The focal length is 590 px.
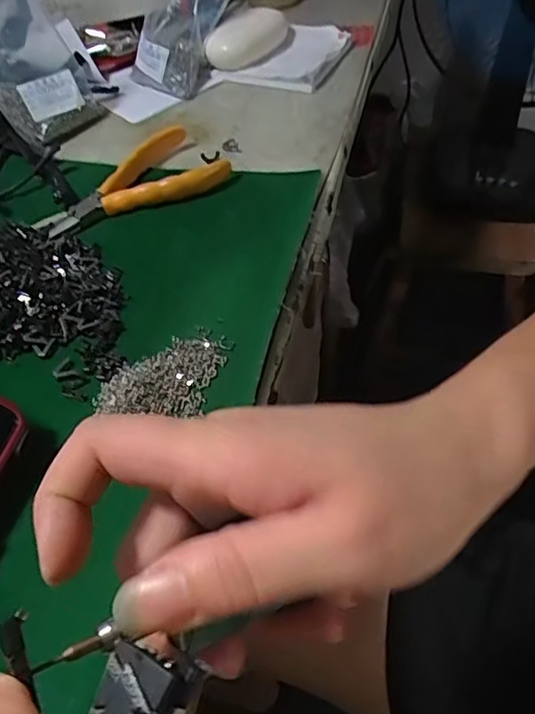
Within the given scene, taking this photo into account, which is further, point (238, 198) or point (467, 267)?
point (467, 267)

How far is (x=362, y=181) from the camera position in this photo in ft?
2.961

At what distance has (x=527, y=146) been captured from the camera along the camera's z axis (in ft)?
3.697

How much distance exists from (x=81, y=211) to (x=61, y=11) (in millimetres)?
327

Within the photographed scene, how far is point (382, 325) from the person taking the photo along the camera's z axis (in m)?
1.156

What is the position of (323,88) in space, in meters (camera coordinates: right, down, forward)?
(0.050, -0.242, 0.530)

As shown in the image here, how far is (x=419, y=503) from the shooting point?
158mm

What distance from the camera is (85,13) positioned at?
2.076 feet

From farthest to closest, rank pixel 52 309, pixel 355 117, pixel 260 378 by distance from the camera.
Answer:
pixel 355 117 > pixel 52 309 > pixel 260 378

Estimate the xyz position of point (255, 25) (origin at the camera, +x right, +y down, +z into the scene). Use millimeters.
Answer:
(-12, -325, 577)

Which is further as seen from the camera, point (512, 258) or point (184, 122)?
point (512, 258)

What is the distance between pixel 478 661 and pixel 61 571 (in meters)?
0.297

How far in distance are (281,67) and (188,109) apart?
3.93 inches

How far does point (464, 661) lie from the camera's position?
0.361 m

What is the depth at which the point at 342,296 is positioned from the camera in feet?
2.920

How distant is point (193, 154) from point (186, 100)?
9.9 centimetres

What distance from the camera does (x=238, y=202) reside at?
0.444m

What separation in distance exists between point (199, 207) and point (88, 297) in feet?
0.383

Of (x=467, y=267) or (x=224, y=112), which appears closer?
(x=224, y=112)

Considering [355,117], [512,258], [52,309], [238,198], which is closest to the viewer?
[52,309]

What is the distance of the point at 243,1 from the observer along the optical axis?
68.6 cm

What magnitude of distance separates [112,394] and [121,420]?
0.152 meters

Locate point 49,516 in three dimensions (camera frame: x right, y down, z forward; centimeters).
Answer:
(-6.1, 4.4, 16.4)
